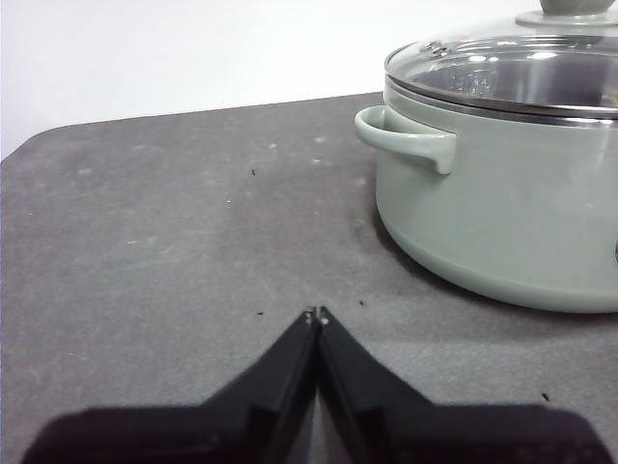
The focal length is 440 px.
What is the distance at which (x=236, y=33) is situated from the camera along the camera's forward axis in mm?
719

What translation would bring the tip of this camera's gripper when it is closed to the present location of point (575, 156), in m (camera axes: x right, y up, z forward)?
(0.129, 0.065, 0.086)

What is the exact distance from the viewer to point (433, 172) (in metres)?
0.27

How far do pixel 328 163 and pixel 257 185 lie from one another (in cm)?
9.4

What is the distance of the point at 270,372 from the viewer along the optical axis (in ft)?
0.30

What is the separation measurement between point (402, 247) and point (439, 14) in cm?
57.7

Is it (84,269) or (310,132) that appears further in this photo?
(310,132)

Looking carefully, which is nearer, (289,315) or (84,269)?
(289,315)

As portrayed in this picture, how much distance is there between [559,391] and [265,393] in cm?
22.0

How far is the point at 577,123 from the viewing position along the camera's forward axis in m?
0.21

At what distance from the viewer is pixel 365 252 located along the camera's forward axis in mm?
364

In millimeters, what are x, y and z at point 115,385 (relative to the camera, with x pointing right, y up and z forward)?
(-120, -92, 264)

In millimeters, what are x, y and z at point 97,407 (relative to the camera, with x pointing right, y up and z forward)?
(-125, -100, 252)

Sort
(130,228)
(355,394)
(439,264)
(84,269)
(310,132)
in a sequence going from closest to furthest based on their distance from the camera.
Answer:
(355,394)
(439,264)
(84,269)
(130,228)
(310,132)

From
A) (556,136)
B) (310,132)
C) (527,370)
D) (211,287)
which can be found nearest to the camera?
(556,136)

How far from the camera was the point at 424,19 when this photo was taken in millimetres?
747

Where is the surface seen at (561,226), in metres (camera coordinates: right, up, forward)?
(0.132, 0.003, 0.238)

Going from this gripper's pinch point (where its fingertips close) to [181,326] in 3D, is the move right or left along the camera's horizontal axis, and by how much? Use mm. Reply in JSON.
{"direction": "left", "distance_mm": 93}

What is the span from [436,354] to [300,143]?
392 mm

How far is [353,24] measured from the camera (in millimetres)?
737

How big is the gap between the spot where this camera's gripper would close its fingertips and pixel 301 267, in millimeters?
221

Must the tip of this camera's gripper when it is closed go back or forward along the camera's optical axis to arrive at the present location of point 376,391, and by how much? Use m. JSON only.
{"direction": "back", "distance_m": 0.049}

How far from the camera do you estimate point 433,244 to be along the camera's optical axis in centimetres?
29.5

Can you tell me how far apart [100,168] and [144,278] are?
0.28 meters

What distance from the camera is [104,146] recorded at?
2.107ft

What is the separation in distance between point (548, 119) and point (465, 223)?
75 millimetres
